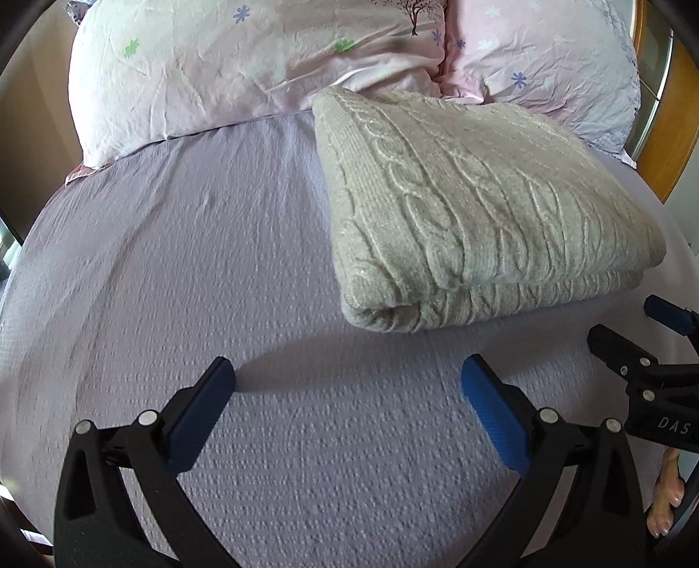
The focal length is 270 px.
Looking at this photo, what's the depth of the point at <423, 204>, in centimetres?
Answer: 8.9
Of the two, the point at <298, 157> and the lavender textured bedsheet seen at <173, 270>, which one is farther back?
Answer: point at <298, 157>
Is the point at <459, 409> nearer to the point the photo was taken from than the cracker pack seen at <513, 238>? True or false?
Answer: Not in frame.
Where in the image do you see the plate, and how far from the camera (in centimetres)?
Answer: Plate not visible.
